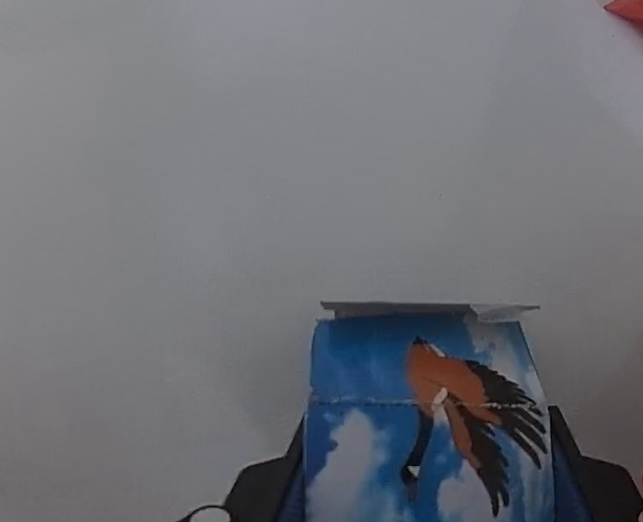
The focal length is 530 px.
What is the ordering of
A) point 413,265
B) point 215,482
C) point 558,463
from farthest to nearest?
point 413,265 → point 215,482 → point 558,463

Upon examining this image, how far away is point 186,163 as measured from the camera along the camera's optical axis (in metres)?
0.172

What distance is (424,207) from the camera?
158 mm

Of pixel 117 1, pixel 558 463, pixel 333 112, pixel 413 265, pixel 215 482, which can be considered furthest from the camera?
pixel 117 1

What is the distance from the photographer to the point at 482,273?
5.82 inches

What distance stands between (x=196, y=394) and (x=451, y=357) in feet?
0.235

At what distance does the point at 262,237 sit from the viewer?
15.7cm

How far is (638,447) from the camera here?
0.399ft

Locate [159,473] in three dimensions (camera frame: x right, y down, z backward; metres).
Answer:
(-0.045, 0.055, -0.130)

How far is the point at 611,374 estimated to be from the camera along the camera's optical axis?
13.2 centimetres

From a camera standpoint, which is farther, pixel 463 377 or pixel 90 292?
pixel 90 292

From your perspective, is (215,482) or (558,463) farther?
(215,482)

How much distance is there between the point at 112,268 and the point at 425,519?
118 mm

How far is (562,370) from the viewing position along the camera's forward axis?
0.133 metres

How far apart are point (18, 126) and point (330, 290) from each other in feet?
0.492

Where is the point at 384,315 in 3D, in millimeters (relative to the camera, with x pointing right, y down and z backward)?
(14, 12, -115)

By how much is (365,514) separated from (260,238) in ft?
0.297

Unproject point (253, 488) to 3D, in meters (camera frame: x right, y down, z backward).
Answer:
(-0.013, 0.039, -0.086)

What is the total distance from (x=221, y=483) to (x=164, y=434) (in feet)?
0.067

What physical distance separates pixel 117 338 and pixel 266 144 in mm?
77

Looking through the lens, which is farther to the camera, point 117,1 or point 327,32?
point 117,1

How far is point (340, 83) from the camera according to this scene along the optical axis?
0.183 metres

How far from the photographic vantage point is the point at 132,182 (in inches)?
6.70
